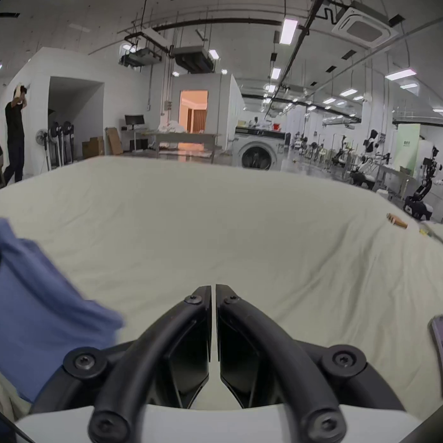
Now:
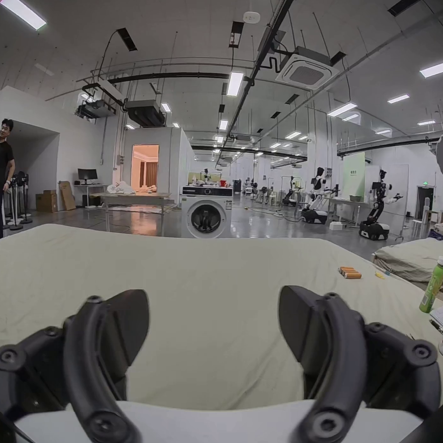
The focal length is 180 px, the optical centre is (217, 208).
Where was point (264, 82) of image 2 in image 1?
[320, 33]
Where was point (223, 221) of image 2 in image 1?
[274, 164]
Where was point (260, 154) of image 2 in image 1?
[312, 108]
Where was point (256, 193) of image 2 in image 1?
[305, 148]
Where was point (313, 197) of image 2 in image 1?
[364, 160]
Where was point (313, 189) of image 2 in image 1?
[364, 152]
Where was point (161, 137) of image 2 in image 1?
[210, 83]
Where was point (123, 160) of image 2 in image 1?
[171, 105]
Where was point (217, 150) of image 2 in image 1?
[268, 100]
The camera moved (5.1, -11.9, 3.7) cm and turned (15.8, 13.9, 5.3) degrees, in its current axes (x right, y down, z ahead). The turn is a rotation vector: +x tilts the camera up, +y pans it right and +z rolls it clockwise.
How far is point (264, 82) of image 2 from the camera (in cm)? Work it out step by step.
Same point in image 1: (320, 33)
Lens distortion: too large to triangulate
Estimated depth ≈ 601.7 cm
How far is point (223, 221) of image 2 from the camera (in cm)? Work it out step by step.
Same point in image 1: (274, 164)
Lens distortion: small
Without the rotation = (274, 164) rotated by (-15.8, -13.9, -5.3) degrees = (226, 213)
Shift in y = 213 - 221 = -8 px, too small to triangulate
Estimated depth ≈ 213.4 cm
